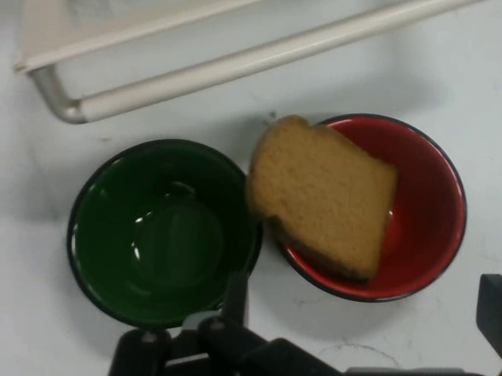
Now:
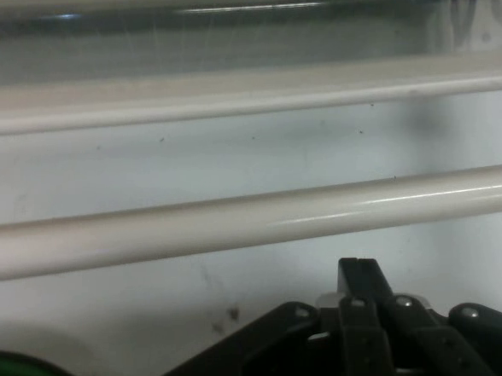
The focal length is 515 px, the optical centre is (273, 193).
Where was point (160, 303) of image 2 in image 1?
[231, 114]
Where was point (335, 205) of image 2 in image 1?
[315, 40]
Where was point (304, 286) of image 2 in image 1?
[311, 93]
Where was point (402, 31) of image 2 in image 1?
out of view
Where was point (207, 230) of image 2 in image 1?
[255, 62]
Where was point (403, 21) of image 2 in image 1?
out of view
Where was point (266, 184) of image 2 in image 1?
[280, 35]
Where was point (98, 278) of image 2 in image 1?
[194, 106]
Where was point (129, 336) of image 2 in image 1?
[219, 133]
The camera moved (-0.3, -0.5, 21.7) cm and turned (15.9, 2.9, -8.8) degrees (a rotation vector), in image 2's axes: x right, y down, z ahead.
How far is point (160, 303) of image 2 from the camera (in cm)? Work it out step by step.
In image 1: (231, 114)
Lens distortion: small
Corrected for the turn = (231, 114) rotated by (-15.9, -2.9, 8.8) degrees = (206, 250)
Parallax in y = 250 − 303 = -53 px
Pixels from centre = 250 − 193 = 57 px
Depth = (focal length × move down − pixels from centre × move ahead) / parallax = (515 × (-0.5) − 57 × 21.7) / (-53) = (-257.5 − 1236.9) / (-53) = -1494.4 / (-53) = 28.2 cm
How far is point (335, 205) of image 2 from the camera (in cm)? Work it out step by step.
In image 1: (315, 40)
Lens distortion: small
Corrected for the turn = (315, 40) rotated by (-15.9, -2.9, 8.8) degrees = (299, 193)
Parallax in x = 299 − 335 = -36 px
Pixels from centre = 299 − 273 = 26 px
Depth = (focal length × move right − pixels from centre × move ahead) / parallax = (515 × (-0.3) − 26 × 21.7) / (-36) = (-154.5 − 564.2) / (-36) = -718.7 / (-36) = 20.0 cm
